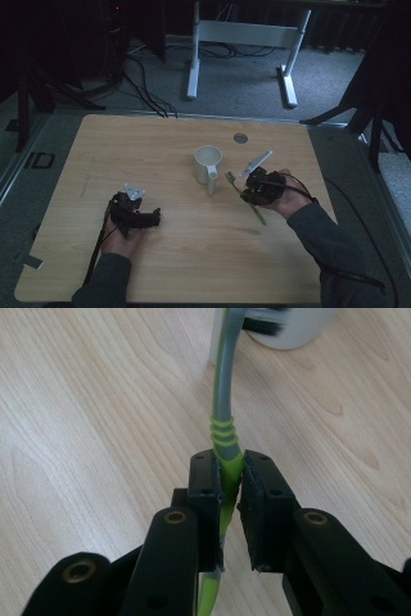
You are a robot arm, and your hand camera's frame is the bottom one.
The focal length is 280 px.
Pixel (224, 379) vs the white mug at (298, 325): is the first one farther from the camera?
No.
Is pixel (61, 329) less than 40 centimeters out from the lens?
Yes.
Give the 3D distance separating pixel (297, 583) and the white mug at (298, 325).
17.7 centimeters.
Estimate depth: pixel (102, 385).
20.4 centimeters.
Guess how far pixel (405, 344) is from the lens.
23.6 centimeters.
depth from camera for pixel (105, 401)
20.2 centimeters.
closer to camera: pixel (152, 416) or pixel (297, 583)?
Pixel (297, 583).
